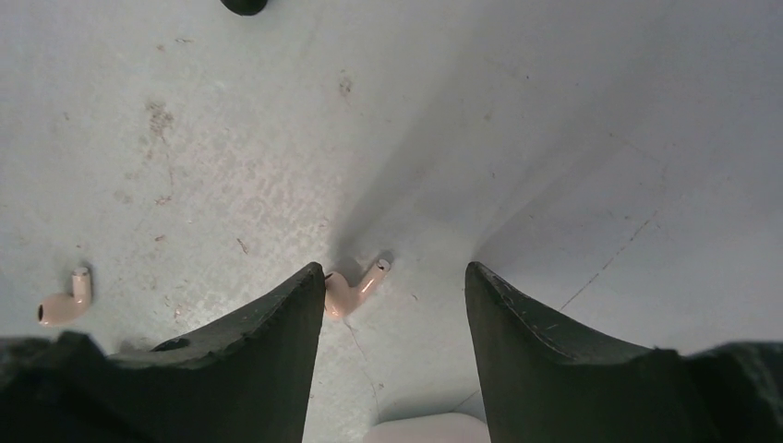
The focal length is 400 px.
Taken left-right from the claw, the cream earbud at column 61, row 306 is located 15 cm to the left.
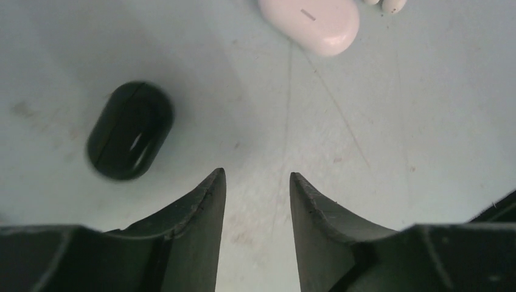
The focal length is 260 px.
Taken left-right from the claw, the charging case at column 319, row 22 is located 4 cm to the right.
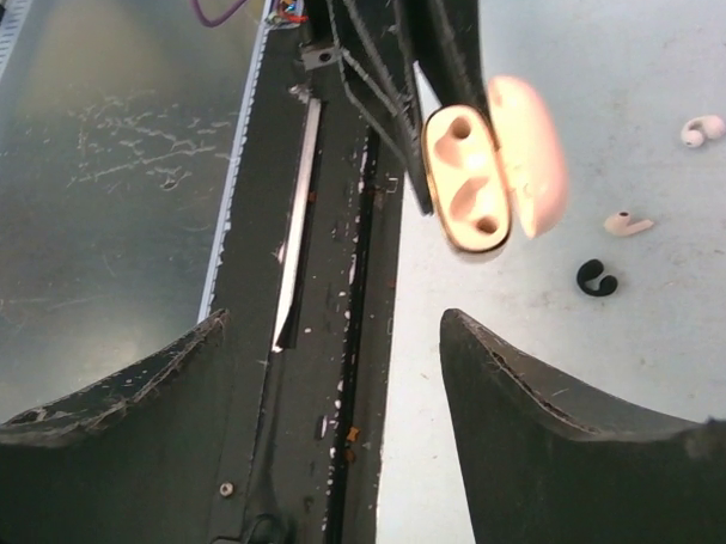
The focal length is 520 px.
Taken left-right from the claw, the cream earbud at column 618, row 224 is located 20 cm to the right.
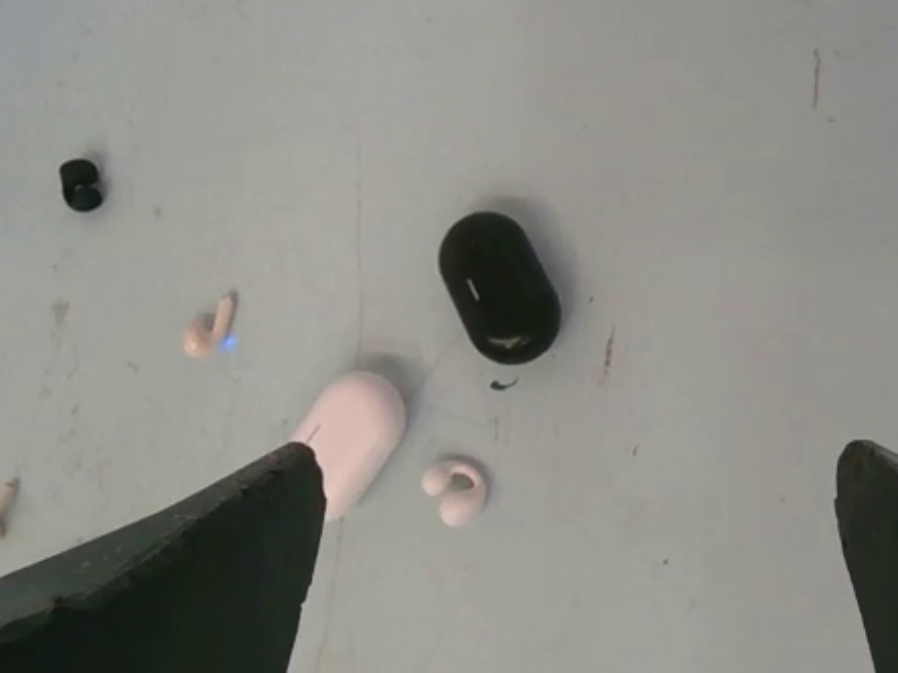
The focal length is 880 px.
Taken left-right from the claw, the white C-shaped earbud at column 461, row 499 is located 5 cm to the left.
